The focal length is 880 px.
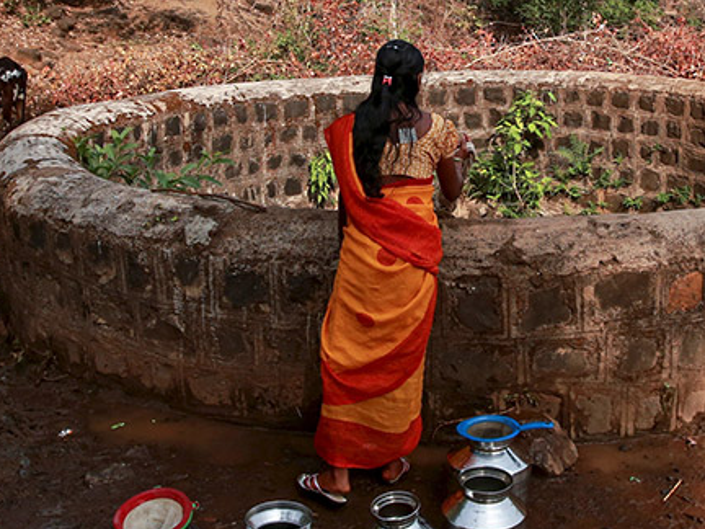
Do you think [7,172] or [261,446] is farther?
[7,172]

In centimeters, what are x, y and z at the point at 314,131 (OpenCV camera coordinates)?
(-28, -102, 657)

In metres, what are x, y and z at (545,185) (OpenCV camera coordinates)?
(1.54, -0.64, 6.84)

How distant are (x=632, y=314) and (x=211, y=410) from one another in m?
1.73

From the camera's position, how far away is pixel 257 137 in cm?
638

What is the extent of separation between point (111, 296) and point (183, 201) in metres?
0.49

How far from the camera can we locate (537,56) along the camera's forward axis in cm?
1002

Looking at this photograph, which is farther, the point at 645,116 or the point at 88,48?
the point at 88,48

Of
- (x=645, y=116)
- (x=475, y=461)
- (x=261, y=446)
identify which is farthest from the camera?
(x=645, y=116)

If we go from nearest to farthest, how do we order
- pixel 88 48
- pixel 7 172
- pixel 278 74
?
pixel 7 172, pixel 278 74, pixel 88 48

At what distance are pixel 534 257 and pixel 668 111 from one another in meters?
3.59

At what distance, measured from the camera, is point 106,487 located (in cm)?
340

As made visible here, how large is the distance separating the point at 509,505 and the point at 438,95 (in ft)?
14.7

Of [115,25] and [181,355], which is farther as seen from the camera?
[115,25]

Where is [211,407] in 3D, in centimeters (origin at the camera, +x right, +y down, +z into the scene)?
(-56, 56, 376)

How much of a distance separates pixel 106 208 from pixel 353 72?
581cm

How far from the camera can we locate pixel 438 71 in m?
7.39

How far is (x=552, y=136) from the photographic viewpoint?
271 inches

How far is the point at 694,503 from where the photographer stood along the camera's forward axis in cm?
310

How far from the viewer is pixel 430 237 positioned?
3053 millimetres

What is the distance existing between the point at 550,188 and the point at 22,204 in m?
4.20

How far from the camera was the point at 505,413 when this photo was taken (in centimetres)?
345

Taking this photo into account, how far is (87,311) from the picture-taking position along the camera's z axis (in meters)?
3.95
